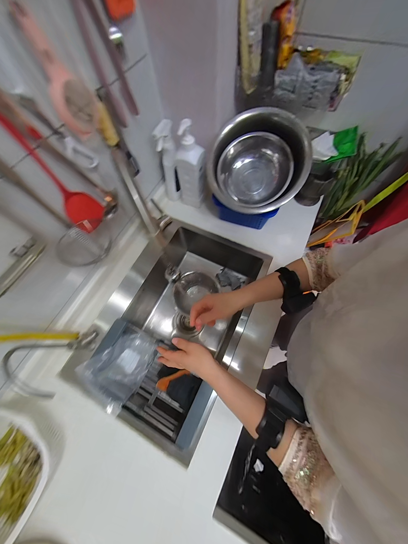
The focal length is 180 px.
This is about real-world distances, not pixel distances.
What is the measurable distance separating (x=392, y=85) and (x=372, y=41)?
0.106m

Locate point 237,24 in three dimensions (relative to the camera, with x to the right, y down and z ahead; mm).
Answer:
(71, -535, 385)

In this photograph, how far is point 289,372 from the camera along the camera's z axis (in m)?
0.472

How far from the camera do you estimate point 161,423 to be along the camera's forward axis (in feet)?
1.637

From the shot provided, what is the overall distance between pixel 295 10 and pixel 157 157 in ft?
1.473

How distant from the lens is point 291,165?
1.736 ft

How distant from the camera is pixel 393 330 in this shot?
20.5 centimetres

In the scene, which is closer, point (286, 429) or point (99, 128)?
point (286, 429)

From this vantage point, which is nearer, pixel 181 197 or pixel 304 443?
pixel 304 443

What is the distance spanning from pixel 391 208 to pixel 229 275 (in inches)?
23.54

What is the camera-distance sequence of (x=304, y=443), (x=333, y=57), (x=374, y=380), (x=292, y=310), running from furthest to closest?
(x=333, y=57) → (x=292, y=310) → (x=304, y=443) → (x=374, y=380)

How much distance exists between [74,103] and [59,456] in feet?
2.684

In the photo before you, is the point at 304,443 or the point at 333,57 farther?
the point at 333,57

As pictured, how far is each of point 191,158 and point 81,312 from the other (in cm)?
60.7

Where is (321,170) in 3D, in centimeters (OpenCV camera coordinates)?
(39.0, -33.6, 59.4)

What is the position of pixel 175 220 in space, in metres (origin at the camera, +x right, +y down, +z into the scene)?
(-0.114, -0.207, 0.717)

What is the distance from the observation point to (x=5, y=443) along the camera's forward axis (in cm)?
46.7

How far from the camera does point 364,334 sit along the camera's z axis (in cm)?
23.3

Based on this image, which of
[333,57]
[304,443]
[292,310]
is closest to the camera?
[304,443]

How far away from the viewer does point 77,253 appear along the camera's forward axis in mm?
463

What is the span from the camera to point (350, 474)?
0.201 metres

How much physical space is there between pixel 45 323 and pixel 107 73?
2.032ft

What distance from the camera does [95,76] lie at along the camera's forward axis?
14.24 inches
